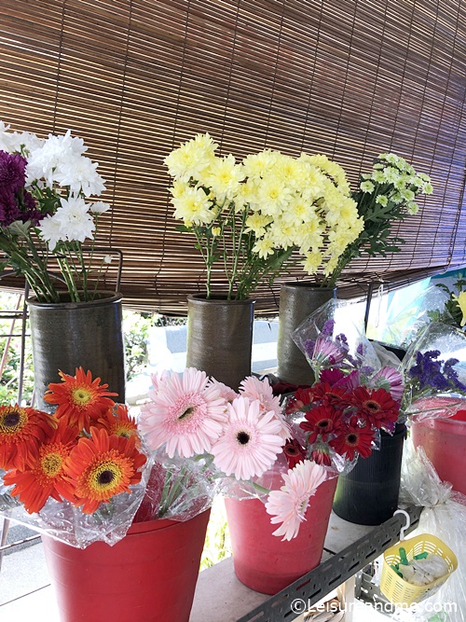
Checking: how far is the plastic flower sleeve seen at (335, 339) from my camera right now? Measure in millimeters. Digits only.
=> 1462
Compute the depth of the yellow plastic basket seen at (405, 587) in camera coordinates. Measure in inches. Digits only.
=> 54
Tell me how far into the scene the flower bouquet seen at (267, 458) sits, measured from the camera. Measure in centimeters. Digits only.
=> 103
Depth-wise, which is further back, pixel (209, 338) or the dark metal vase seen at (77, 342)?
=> pixel (209, 338)
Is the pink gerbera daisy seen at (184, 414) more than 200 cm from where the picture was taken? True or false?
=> False
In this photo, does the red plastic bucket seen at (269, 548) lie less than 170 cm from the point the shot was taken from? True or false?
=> True
